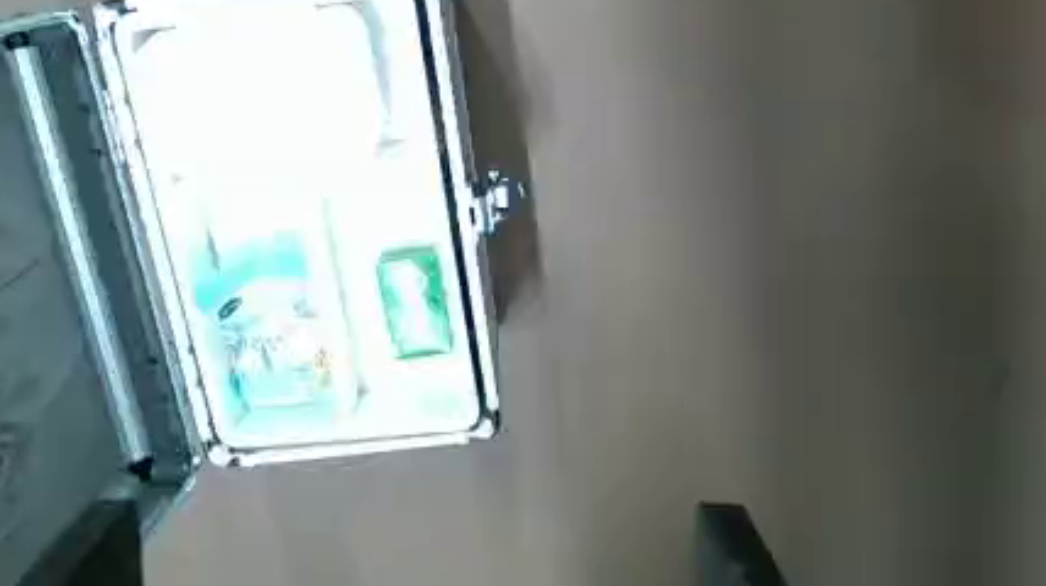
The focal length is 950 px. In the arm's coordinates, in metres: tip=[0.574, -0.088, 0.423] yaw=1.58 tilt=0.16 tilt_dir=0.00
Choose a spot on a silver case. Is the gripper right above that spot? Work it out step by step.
Silver case: pixel (216, 250)
Going straight down, the gripper lands at: (470, 99)
Gap right in the image ~ -0.136 m
Gap up in the image ~ -0.071 m
Image right, in the arm's axes = (cos(yaw), sin(yaw)) = (cos(1.58), sin(1.58)) = (-0.009, 1.000)
Image up, in the arm's axes = (-sin(yaw), cos(yaw)) = (-1.000, -0.009)
Move = gap right * image right + gap up * image up = -0.136 * (-0.009, 1.000) + (-0.071) * (-1.000, -0.009) = (0.072, -0.135) m
New position = tip + move = (0.574, -0.088) + (0.072, -0.135) = (0.646, -0.223) m
Length of the move = sqrt(0.072**2 + (-0.135)**2) = 0.153 m
Lined up (within 0.02 m)? 0.153 >= 0.02, so no
